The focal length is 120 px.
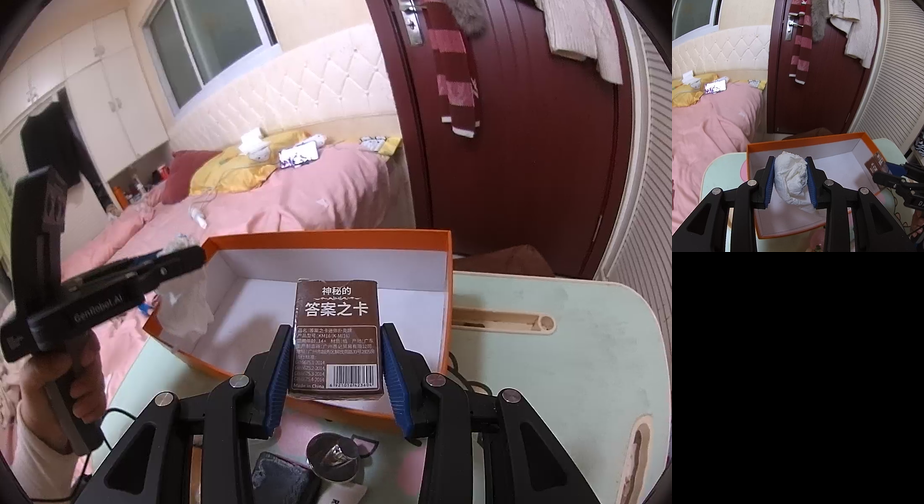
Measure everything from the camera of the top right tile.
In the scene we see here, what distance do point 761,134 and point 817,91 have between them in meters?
0.586

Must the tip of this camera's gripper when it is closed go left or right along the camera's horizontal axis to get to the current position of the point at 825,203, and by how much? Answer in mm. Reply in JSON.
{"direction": "right", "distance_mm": 29}

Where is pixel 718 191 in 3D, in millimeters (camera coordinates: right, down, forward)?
(-51, 43, 56)

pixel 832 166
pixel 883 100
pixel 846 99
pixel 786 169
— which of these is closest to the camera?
pixel 786 169

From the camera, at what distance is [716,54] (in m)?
0.613

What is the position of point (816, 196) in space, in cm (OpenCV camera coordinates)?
(1.3, 4.5, 6.7)

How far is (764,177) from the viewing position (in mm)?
80

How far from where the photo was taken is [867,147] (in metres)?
0.226

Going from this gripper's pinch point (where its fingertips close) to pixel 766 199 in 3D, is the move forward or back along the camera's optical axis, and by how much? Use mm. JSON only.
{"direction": "back", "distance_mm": 63}

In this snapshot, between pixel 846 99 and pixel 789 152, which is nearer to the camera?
pixel 789 152

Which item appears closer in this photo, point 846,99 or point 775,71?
point 775,71

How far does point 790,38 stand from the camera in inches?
25.01

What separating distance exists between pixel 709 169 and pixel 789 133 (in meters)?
0.958

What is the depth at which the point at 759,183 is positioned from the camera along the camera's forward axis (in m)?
0.074

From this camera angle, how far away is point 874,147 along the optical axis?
209 mm

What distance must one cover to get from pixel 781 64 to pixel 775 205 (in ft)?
2.671

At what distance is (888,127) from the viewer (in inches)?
25.82

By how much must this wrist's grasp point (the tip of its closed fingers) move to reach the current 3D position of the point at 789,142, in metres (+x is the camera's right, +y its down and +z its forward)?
(-0.002, -0.013, 0.053)

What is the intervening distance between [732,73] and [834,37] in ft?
2.562

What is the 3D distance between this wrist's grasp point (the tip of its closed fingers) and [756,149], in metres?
0.063

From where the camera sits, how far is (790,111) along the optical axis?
98.1 centimetres

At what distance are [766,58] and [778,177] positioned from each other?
0.819 metres

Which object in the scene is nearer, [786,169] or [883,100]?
[786,169]

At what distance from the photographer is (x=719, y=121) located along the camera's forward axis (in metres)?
0.406

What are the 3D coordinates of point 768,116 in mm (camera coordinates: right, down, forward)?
(-252, -81, 990)

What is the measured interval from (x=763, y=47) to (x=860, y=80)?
78.6 centimetres

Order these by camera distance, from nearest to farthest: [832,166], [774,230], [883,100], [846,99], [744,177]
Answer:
[774,230]
[744,177]
[832,166]
[883,100]
[846,99]
